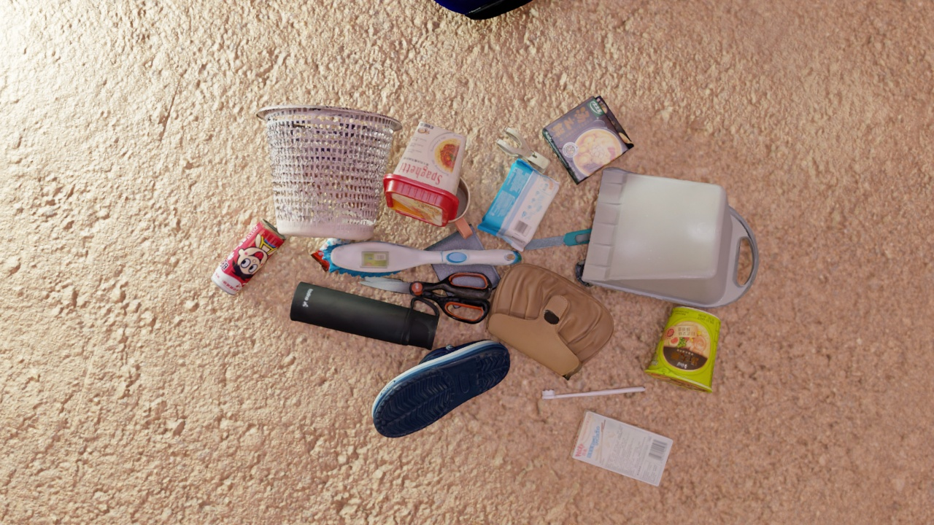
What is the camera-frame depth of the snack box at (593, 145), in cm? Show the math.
Opposite edges: (558, 159), (617, 119)
Physical size across the line of sight ~ 12.2 cm
Size in pixels = sqrt((617 - 558)**2 + (159 - 119)**2) = 71 px
Focal length ~ 670 px
Distance from the camera = focal length * physical size / size in pixels = 670 * 12.2 / 71 = 115.1 cm
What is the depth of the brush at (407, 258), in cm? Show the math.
Opposite edges: (314, 252), (515, 263)
Physical size across the line of sight ~ 33.2 cm
Size in pixels = sqrt((515 - 314)**2 + (263 - 252)**2) = 201 px
Distance from the camera = focal length * physical size / size in pixels = 670 * 33.2 / 201 = 110.7 cm
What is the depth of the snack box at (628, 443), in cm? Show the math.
Opposite edges: (578, 433), (666, 463)
Physical size across the line of sight ~ 15.9 cm
Size in pixels = sqrt((666 - 578)**2 + (463 - 433)**2) = 93 px
Distance from the camera = focal length * physical size / size in pixels = 670 * 15.9 / 93 = 114.5 cm
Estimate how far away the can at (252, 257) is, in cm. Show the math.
Opposite edges: (275, 228), (219, 288)
Physical size across the line of sight ~ 14.0 cm
Size in pixels = sqrt((275 - 219)**2 + (288 - 228)**2) = 82 px
Distance from the camera = focal length * physical size / size in pixels = 670 * 14.0 / 82 = 114.4 cm
